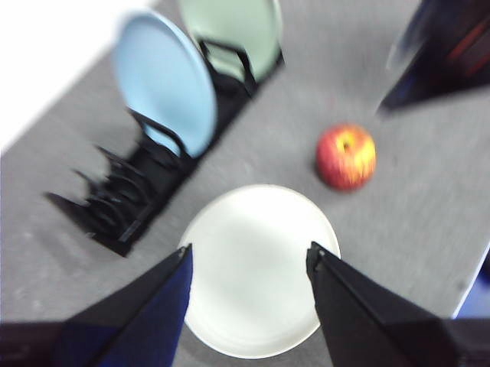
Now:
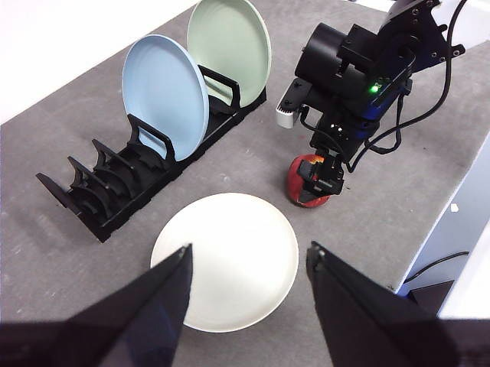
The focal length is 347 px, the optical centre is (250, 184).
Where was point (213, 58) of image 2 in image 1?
[215, 22]
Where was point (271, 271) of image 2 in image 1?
hidden
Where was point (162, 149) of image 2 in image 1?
[173, 144]
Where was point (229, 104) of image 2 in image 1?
[241, 76]
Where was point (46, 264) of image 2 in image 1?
[72, 286]
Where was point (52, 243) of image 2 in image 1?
[76, 263]
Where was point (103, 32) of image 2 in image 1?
[98, 17]
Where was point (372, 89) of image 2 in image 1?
moved
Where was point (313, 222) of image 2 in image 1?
[355, 209]
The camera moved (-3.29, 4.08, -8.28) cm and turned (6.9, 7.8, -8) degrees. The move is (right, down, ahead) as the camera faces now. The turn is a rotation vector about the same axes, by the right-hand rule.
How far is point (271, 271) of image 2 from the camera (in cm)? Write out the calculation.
Match in image 1: hidden, so can't triangulate
Depth ≈ 46.9 cm
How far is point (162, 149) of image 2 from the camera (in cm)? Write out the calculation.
Match in image 1: (173, 144)
Lens distortion: small
With the camera's turn undone = (173, 144) rotated by (-6.9, -7.8, 8) degrees = (126, 171)
Parallax in x = 126 - 162 = -36 px
Pixels from centre = 126 - 250 = -124 px
Depth = (focal length * move right - pixels from centre * move ahead) / parallax = (347 * (-3.29) - (-124) * (-8.28)) / (-36) = (-1141.63 - 1026.72) / (-36) = -2168.35 / (-36) = 60.2 cm
